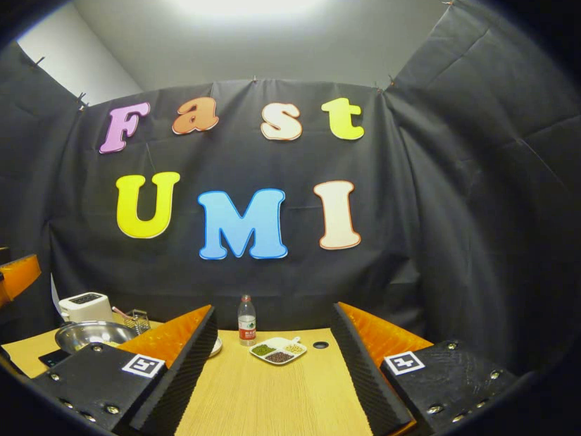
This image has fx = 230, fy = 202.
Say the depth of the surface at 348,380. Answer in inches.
17.1
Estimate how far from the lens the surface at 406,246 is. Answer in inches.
32.3
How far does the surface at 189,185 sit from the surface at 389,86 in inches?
45.2
